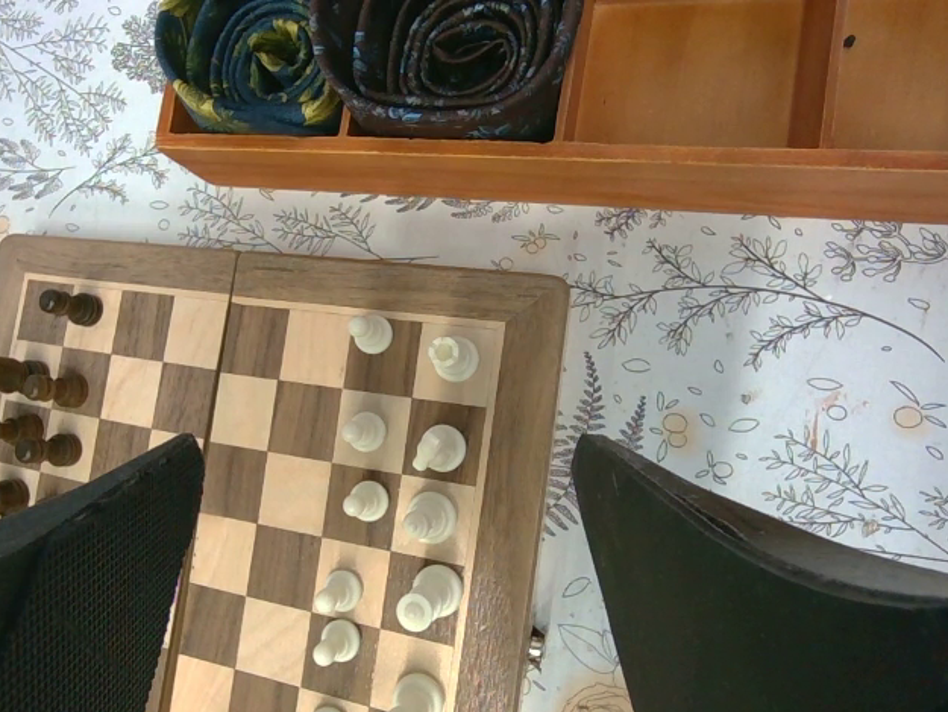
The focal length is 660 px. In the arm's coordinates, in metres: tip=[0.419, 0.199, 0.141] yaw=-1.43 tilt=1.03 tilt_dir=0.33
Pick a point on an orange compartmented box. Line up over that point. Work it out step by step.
Orange compartmented box: at (777, 107)
Spot straight below the gripper: (477, 454)
Error right in the image ≈ 0.117 m
Error up in the image ≈ 0.134 m
Image right, in the arm's axes = (cos(yaw), sin(yaw)) = (cos(-1.43), sin(-1.43)) = (0.140, -0.990)
Image up, in the arm's axes = (-sin(yaw), cos(yaw)) = (0.990, 0.140)
Move = error right × image right + error up × image up = 0.117 × (0.140, -0.990) + 0.134 × (0.990, 0.140) = (0.149, -0.097) m
New position = tip + move = (0.419, 0.199) + (0.149, -0.097) = (0.568, 0.102) m
Distance to move = √(0.149² + (-0.097)²) = 0.178 m
Lined up before moving (within 0.02 m)? 0.178 ≥ 0.02, so no
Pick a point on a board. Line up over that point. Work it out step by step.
Board: at (219, 357)
Spot straight below the gripper: (477, 454)
Error right in the image ≈ -0.113 m
Error up in the image ≈ 0.042 m
Image right, in the arm's axes = (cos(yaw), sin(yaw)) = (cos(-1.43), sin(-1.43)) = (0.140, -0.990)
Image up, in the arm's axes = (-sin(yaw), cos(yaw)) = (0.990, 0.140)
Move = error right × image right + error up × image up = -0.113 × (0.140, -0.990) + 0.042 × (0.990, 0.140) = (0.026, 0.118) m
New position = tip + move = (0.419, 0.199) + (0.026, 0.118) = (0.445, 0.317) m
Distance to move = √(0.026² + 0.118²) = 0.121 m
Lined up before moving (within 0.02 m)? 0.121 ≥ 0.02, so no
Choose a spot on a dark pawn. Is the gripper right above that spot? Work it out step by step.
Dark pawn: at (76, 307)
Spot straight below the gripper: (477, 454)
Error right in the image ≈ -0.186 m
Error up in the image ≈ 0.069 m
Image right, in the arm's axes = (cos(yaw), sin(yaw)) = (cos(-1.43), sin(-1.43)) = (0.140, -0.990)
Image up, in the arm's axes = (-sin(yaw), cos(yaw)) = (0.990, 0.140)
Move = error right × image right + error up × image up = -0.186 × (0.140, -0.990) + 0.069 × (0.990, 0.140) = (0.042, 0.194) m
New position = tip + move = (0.419, 0.199) + (0.042, 0.194) = (0.461, 0.393) m
Distance to move = √(0.042² + 0.194²) = 0.198 m
Lined up (within 0.02 m)? 0.198 ≥ 0.02, so no
